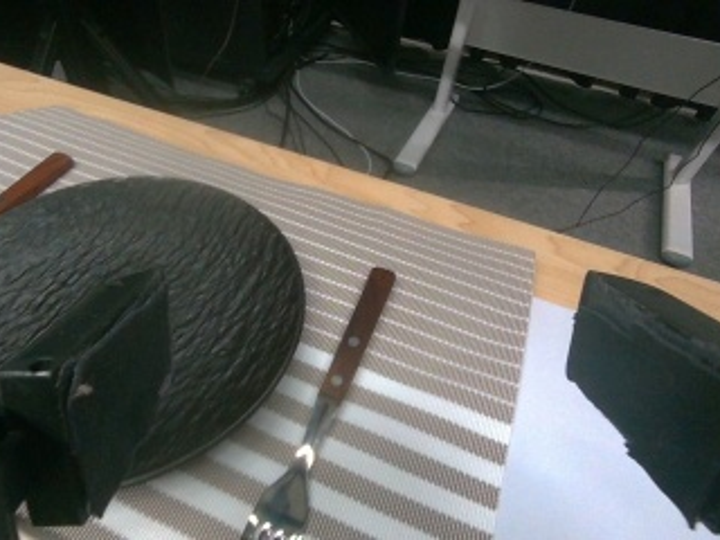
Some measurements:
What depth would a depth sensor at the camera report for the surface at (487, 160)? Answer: The camera is 1.55 m from the surface at (487, 160).
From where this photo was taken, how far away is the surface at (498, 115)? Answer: That's 1.74 m.
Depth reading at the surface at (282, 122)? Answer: It's about 1.57 m away.
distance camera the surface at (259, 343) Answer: Around 0.26 m.
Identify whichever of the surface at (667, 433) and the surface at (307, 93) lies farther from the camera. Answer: The surface at (307, 93) sits farther back.
